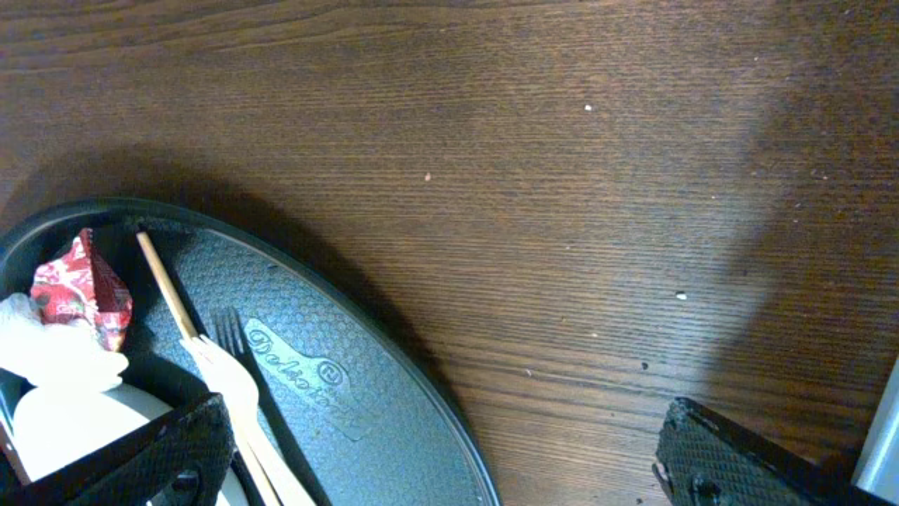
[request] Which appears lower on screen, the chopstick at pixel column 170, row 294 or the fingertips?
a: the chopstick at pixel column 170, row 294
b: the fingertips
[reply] b
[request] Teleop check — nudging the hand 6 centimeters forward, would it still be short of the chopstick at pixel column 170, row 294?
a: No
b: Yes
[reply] b
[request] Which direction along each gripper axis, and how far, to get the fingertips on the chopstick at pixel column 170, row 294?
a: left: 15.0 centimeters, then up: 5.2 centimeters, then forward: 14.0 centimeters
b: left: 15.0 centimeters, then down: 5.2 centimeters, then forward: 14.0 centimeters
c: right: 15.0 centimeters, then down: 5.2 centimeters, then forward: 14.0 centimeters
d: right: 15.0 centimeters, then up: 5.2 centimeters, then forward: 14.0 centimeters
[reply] b
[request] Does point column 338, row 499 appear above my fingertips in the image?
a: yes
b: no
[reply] b
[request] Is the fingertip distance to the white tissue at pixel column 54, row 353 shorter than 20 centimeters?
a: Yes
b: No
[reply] b
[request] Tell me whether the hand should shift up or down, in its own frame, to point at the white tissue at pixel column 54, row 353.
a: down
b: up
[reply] a
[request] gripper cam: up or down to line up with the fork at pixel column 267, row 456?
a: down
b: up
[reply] a
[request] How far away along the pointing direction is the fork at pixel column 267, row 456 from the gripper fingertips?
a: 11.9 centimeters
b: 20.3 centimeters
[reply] a
